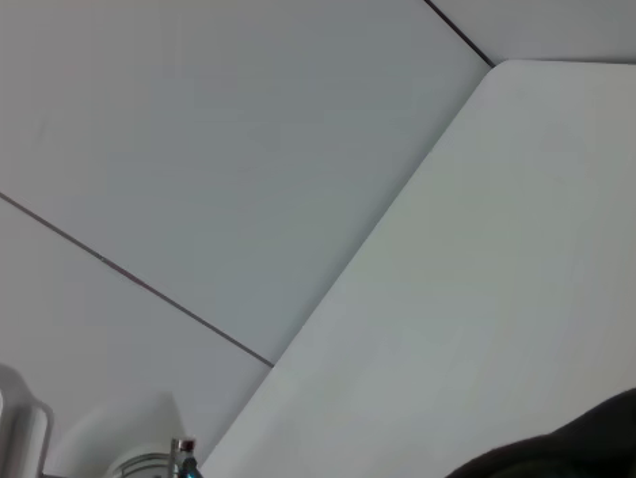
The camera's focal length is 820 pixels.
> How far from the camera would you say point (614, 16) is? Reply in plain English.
Estimated at 25.3 inches.
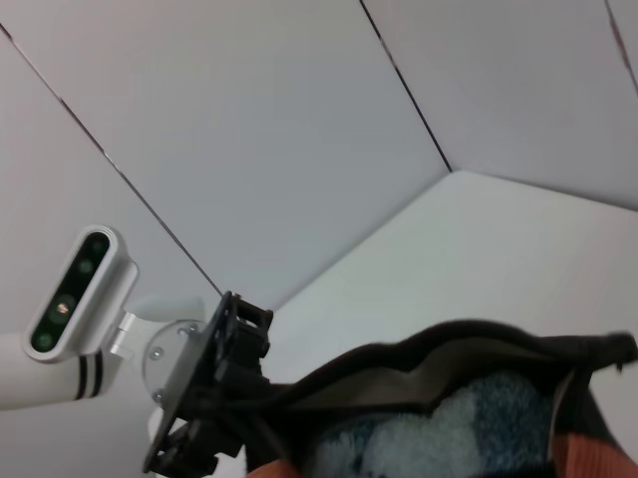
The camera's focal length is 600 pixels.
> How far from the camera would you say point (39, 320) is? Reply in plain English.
Estimated at 13.9 inches.
